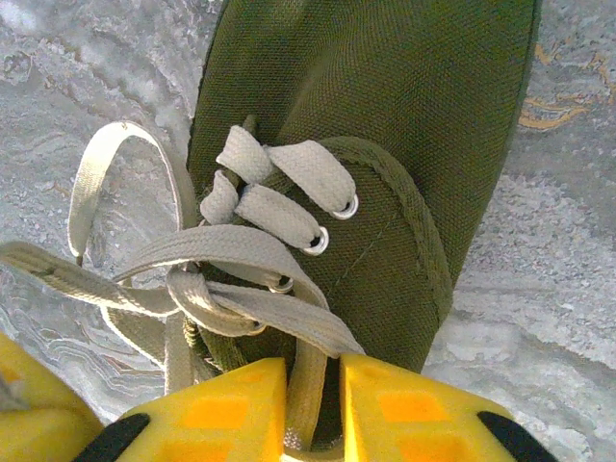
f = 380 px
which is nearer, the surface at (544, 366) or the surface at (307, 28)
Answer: surface at (307, 28)
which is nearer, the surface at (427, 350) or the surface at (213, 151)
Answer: surface at (427, 350)
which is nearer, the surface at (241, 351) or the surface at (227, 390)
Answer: surface at (227, 390)
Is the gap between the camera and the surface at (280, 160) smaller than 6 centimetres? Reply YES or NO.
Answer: NO
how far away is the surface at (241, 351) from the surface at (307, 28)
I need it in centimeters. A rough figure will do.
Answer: 9
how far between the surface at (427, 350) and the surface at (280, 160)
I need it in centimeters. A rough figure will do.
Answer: 6
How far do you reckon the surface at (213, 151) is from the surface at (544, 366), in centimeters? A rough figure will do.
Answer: 14
